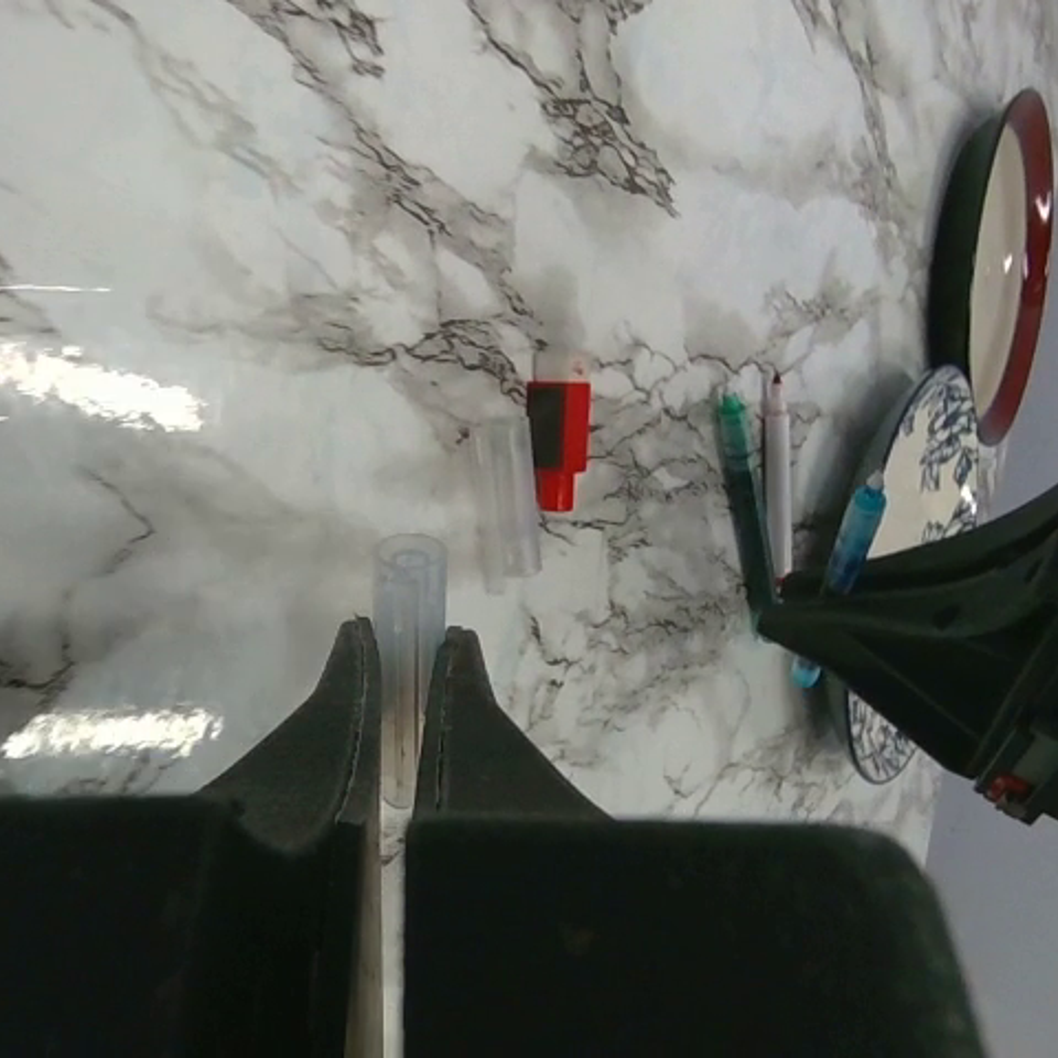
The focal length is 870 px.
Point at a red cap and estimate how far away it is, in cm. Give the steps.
Pixel: (558, 439)
Edge pixels: (559, 380), (559, 512)
Apparent size = 512 − 380 = 132 px
Real size ≈ 3.4 cm
Distance from the camera = focal length × real size ÷ apparent size = 870 × 3.4 ÷ 132 = 22.4 cm
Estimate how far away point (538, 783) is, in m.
0.082
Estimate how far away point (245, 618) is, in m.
0.169
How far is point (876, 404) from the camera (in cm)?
42.5
